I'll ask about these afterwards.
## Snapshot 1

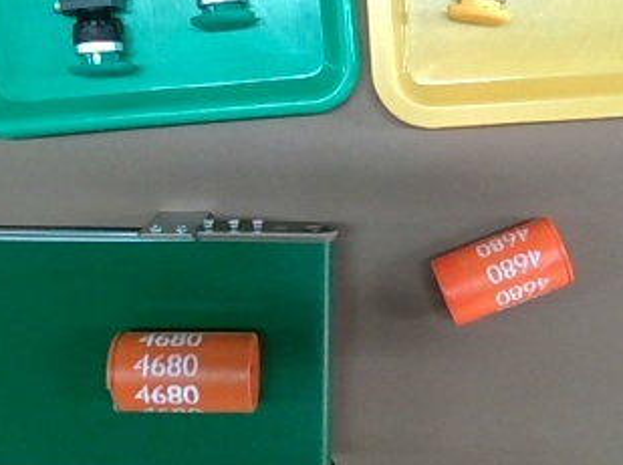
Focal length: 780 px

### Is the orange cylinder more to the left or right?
right

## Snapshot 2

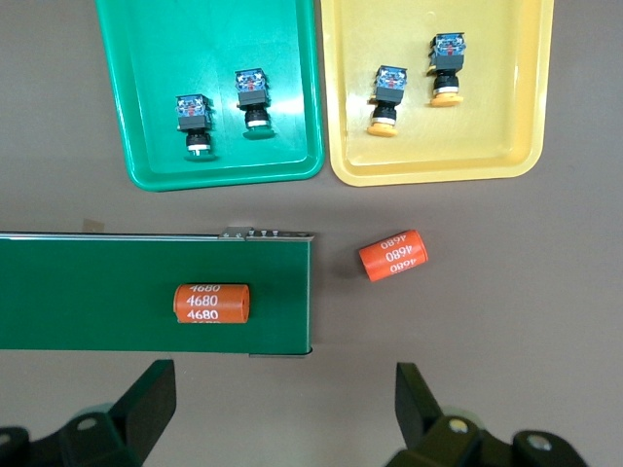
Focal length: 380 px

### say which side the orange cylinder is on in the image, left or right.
left

